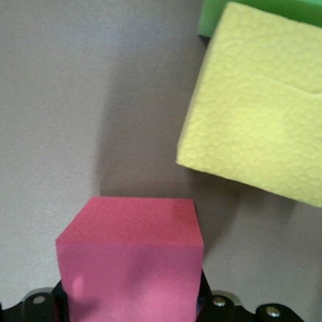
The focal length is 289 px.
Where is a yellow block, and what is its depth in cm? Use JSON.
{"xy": [279, 104], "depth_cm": 10.5}
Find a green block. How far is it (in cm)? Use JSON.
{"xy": [286, 11], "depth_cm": 10.3}
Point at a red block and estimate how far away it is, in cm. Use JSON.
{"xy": [131, 268], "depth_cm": 11.4}
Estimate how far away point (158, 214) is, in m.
0.142
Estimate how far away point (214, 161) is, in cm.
10.9
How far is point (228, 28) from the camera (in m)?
0.099
